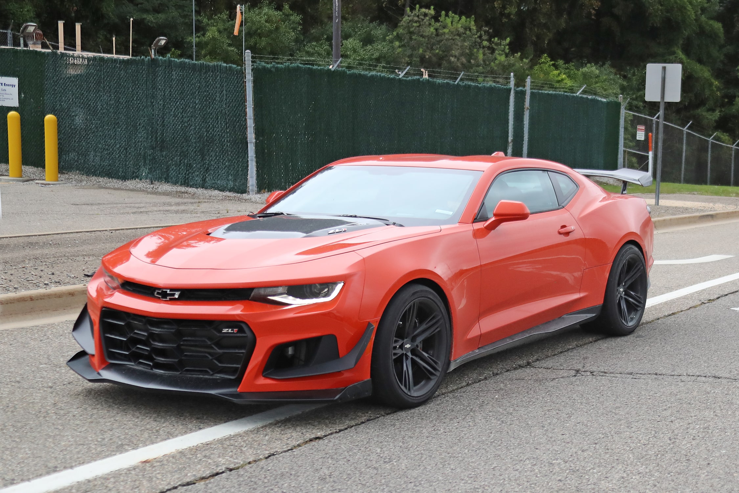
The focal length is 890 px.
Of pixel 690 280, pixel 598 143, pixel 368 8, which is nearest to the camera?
pixel 690 280

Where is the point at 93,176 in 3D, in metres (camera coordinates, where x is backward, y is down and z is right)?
(-17.88, -1.41, -5.54)

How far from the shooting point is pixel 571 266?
6.00m

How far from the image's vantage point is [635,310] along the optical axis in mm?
6801

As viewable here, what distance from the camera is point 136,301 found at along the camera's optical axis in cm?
438

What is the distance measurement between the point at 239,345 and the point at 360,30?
104 ft

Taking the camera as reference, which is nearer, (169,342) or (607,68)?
(169,342)

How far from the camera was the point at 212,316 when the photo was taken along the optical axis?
4168 millimetres

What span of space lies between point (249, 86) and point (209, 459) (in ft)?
39.6

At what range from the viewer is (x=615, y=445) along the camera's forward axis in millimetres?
4176

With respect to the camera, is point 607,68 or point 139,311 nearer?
point 139,311

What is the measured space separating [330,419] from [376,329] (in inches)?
20.7

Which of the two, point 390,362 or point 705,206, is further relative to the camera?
point 705,206

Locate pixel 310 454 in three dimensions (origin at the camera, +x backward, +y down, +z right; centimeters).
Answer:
(-401, 93, -26)

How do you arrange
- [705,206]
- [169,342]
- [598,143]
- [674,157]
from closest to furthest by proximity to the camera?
[169,342], [705,206], [598,143], [674,157]

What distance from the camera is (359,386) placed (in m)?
4.36

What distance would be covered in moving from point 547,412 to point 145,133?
1376 centimetres

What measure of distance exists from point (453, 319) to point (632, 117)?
1253 inches

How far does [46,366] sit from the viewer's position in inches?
216

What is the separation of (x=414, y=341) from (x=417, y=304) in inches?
7.7

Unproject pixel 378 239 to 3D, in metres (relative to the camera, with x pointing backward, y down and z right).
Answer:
(-4.69, -0.04, 0.05)

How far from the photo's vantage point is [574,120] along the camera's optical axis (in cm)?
2430

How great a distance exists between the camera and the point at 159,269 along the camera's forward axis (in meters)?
4.46
